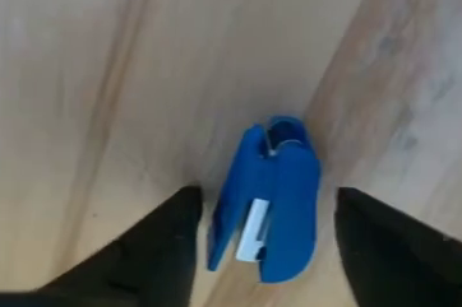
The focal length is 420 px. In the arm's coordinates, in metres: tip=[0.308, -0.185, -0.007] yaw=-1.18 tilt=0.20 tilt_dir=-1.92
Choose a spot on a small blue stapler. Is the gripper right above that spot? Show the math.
Small blue stapler: pixel (273, 178)
Where the gripper would land: (262, 200)
Error right in the image: about -0.002 m
Error up in the image: about 0.016 m
Image right, in the arm's axes = (cos(yaw), sin(yaw)) = (cos(-1.18), sin(-1.18)) = (0.381, -0.925)
Image up, in the arm's axes = (-sin(yaw), cos(yaw)) = (0.925, 0.381)
Move = error right * image right + error up * image up = -0.002 * (0.381, -0.925) + 0.016 * (0.925, 0.381) = (0.014, 0.008) m
New position = tip + move = (0.308, -0.185) + (0.014, 0.008) = (0.322, -0.177) m
Distance to move = sqrt(0.014^2 + 0.008^2) = 0.016 m
Lined up (within 0.02 m)? 0.016 < 0.02, so yes
